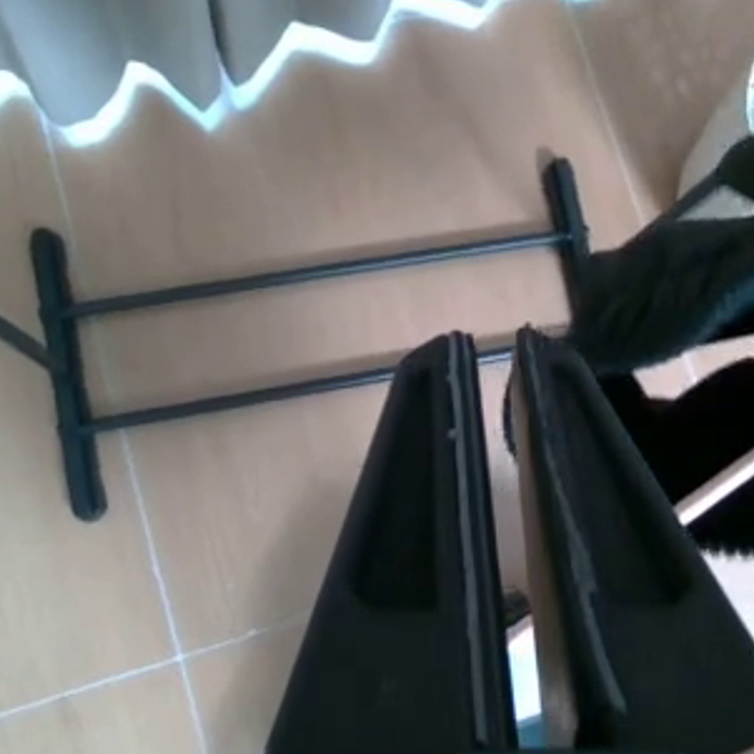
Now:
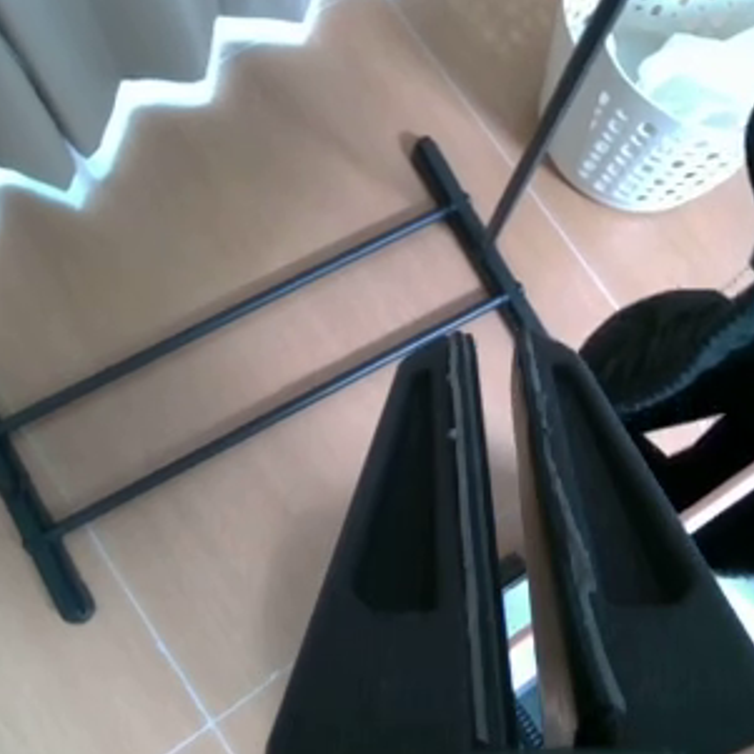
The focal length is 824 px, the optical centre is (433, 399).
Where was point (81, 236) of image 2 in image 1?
[205, 156]
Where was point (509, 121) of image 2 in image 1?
[649, 168]
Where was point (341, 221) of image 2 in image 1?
[456, 216]
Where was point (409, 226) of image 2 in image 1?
[521, 241]
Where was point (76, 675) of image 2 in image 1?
[68, 569]
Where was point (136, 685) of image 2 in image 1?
[121, 598]
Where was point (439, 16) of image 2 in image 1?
[614, 42]
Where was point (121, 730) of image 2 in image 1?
[94, 636]
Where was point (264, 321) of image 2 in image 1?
[351, 289]
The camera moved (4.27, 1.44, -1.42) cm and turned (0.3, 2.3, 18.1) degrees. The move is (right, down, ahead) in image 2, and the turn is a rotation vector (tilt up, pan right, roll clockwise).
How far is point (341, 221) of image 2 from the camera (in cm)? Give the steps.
Match in image 1: (456, 216)
Lens distortion: small
Without the rotation = (456, 216) rotated by (-0.3, -2.3, -18.1) degrees = (366, 227)
Parallax in x = 366 - 341 = 25 px
Pixels from centre = 366 - 433 = -67 px
Depth = (focal length * move right - pixels from centre * move ahead) / parallax = (824 * 4.27 - (-67) * (-1.42)) / 25 = (3518.48 - 95.14) / 25 = 3423.34 / 25 = 136.9 cm
